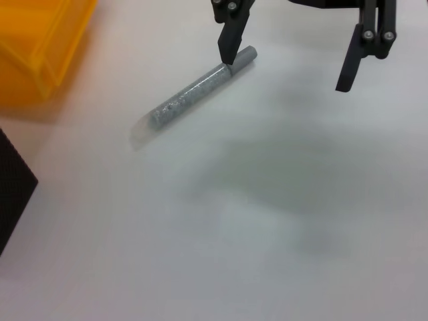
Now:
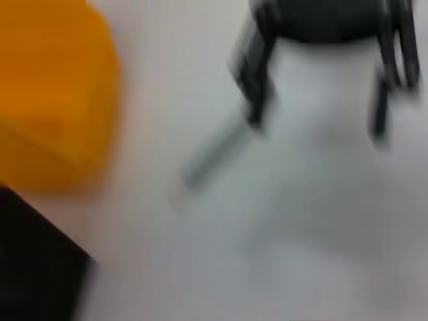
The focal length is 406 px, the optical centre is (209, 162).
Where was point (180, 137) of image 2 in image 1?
[144, 73]
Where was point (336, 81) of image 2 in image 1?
[307, 44]
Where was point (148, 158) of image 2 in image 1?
[106, 90]
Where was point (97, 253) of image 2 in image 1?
[41, 178]
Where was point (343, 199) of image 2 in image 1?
[300, 157]
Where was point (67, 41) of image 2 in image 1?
out of view
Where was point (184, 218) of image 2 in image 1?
[140, 155]
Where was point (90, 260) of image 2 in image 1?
[33, 183]
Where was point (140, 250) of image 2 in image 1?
[88, 181]
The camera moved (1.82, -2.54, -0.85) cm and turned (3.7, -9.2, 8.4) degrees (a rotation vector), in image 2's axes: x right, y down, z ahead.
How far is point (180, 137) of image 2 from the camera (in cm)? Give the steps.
Same point in image 1: (144, 73)
Lens distortion: small
Without the rotation = (144, 73) rotated by (-3.7, 9.2, -8.4) degrees = (200, 107)
Parallax in y = 107 - 137 = -30 px
Pixels from centre = 107 - 162 = -55 px
Depth = (focal length * move down - pixels from centre * move ahead) / parallax = (406 * (-2.54) - (-55) * (-0.85)) / (-30) = (-1031.24 - 46.75) / (-30) = -1077.99 / (-30) = 35.9 cm
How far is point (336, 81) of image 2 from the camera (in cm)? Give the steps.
Same point in image 1: (307, 44)
Lens distortion: small
Without the rotation = (307, 44) rotated by (-3.7, 9.2, -8.4) degrees = (359, 49)
Parallax in y = 49 - 81 = -32 px
Pixels from centre = 49 - 162 = -113 px
Depth = (focal length * move down - pixels from centre * move ahead) / parallax = (406 * (-2.54) - (-113) * (-0.85)) / (-32) = (-1031.24 - 96.05) / (-32) = -1127.29 / (-32) = 35.2 cm
